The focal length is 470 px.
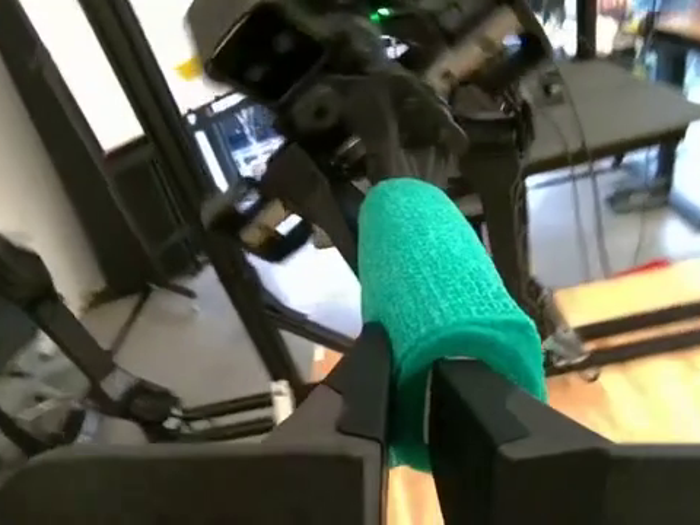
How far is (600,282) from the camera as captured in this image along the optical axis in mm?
829

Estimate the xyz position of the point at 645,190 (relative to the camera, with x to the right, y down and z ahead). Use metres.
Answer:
(1.481, -0.362, 2.297)

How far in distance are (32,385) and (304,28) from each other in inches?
100.92

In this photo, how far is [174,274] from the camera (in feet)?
9.394

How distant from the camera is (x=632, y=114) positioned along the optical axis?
88.4 cm

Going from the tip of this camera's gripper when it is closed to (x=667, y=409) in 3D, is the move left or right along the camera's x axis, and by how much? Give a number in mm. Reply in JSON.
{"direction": "right", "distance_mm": 410}

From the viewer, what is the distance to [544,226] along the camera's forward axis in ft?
7.822

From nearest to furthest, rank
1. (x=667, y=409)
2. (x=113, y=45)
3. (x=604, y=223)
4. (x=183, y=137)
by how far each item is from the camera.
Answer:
(x=113, y=45) < (x=183, y=137) < (x=667, y=409) < (x=604, y=223)

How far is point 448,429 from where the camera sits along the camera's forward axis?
0.077m

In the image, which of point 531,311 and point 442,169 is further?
point 531,311

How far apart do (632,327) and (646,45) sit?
2.019 m

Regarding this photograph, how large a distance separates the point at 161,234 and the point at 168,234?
5.6 cm

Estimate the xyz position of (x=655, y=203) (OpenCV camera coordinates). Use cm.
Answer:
(150.1, -29.0, 224.7)

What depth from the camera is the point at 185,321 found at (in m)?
2.551

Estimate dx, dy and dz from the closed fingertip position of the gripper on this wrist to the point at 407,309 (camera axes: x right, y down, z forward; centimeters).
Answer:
(-0.2, -0.9, -1.3)

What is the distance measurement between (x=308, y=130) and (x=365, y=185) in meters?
0.035

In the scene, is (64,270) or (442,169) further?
(64,270)

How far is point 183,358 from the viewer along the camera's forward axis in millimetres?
2287

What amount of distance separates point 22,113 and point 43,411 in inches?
65.36

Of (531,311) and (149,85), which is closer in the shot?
(149,85)

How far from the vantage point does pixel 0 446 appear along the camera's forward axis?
2062mm

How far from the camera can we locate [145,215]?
265.3 centimetres

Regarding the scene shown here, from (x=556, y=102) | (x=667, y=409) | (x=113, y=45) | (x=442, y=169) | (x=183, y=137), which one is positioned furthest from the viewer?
(x=556, y=102)

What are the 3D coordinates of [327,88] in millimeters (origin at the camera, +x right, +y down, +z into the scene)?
(-9, -74, 200)

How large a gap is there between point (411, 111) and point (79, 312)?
10.319 feet

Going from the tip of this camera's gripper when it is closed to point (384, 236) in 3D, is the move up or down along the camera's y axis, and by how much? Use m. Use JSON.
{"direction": "up", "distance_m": 0.026}

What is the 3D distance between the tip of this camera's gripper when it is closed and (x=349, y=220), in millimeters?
81
